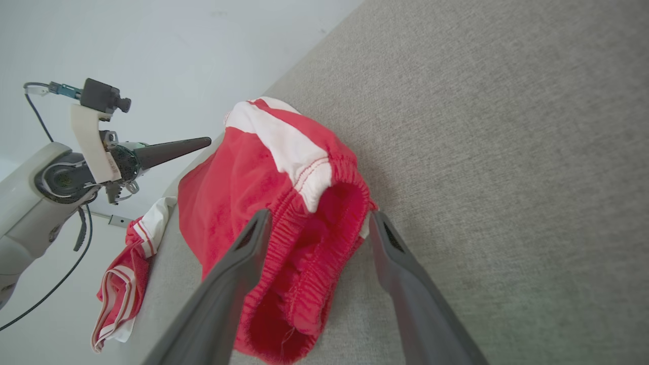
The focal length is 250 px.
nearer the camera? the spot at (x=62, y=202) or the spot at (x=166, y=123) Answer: the spot at (x=62, y=202)
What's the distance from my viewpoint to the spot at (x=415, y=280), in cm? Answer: approximately 7.3 cm
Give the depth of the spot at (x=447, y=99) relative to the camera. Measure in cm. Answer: approximately 13.8 cm
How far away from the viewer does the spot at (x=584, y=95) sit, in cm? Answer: approximately 9.6 cm
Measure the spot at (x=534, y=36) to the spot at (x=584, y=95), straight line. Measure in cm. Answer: approximately 4.3 cm
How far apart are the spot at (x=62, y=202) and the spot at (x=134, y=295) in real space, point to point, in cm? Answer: approximately 17.8 cm
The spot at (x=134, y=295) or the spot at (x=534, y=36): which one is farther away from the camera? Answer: the spot at (x=134, y=295)
